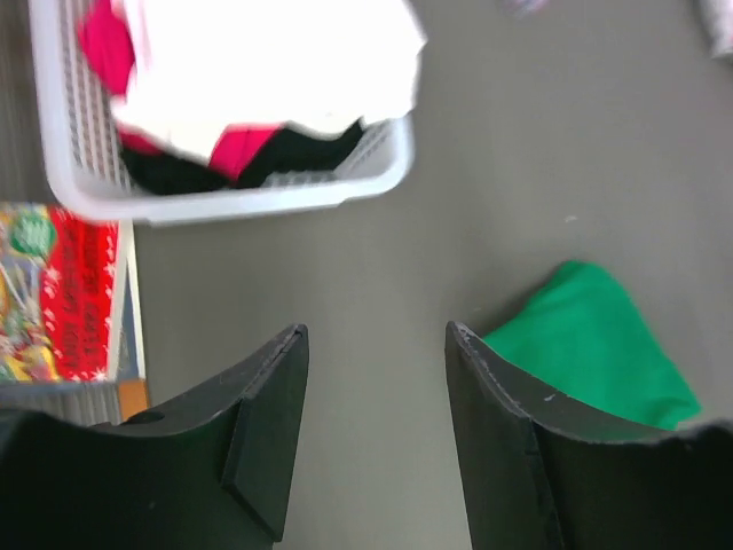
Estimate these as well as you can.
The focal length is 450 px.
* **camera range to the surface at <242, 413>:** 7.8 cm
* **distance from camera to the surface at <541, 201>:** 49.6 cm
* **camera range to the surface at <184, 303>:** 40.9 cm
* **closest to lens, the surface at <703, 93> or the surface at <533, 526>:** the surface at <533, 526>
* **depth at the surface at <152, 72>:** 35.6 cm
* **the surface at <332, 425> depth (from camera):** 41.9 cm
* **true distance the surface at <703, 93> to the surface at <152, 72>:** 63.7 cm
